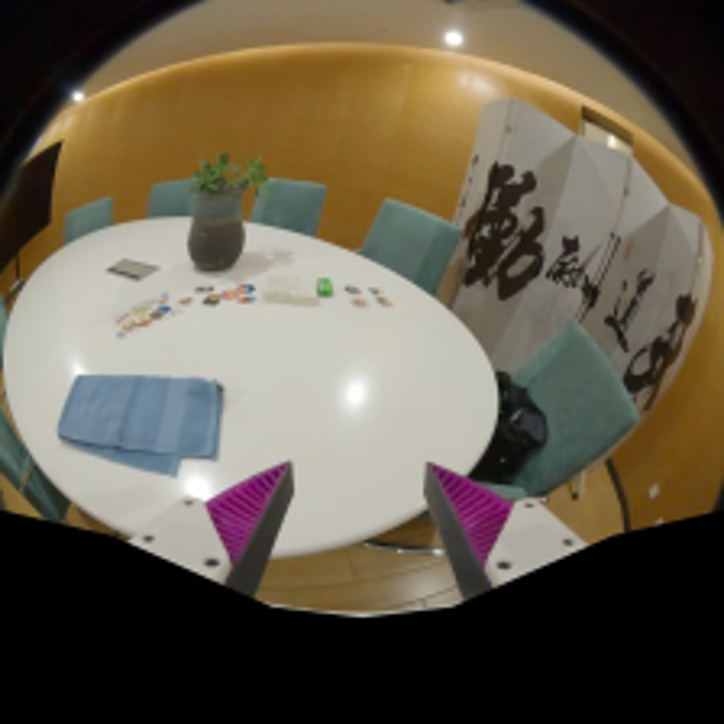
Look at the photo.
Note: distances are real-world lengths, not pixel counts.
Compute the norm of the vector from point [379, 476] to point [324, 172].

Around 110.6 inches.

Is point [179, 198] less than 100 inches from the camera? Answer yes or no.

yes

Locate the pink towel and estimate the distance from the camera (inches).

I don't see a pink towel.

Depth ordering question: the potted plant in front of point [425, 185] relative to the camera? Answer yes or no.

yes

